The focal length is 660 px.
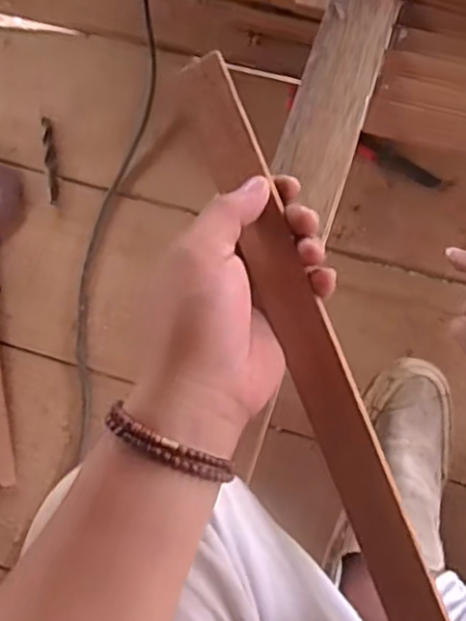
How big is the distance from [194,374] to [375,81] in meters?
0.361

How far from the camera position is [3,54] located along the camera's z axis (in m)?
0.812

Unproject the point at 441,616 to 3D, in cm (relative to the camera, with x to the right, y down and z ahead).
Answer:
(10.6, 15.3, 34.0)

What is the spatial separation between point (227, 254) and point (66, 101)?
1.834ft

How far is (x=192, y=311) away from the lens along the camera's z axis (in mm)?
318

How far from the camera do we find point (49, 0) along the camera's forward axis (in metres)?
0.835

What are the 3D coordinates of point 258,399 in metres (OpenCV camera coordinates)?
(0.014, 0.044, 0.337)

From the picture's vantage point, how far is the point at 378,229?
27.52 inches

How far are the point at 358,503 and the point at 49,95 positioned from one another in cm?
64.1

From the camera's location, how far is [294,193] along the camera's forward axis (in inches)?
13.90

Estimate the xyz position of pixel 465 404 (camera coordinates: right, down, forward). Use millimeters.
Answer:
(232, 92, 648)

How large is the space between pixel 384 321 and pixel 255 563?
33.2cm

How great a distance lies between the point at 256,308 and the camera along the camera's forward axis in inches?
13.98

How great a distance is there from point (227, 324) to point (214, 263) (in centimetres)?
3.0

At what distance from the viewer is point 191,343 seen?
31.9 centimetres

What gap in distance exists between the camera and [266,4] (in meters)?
0.780

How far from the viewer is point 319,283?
1.124 feet
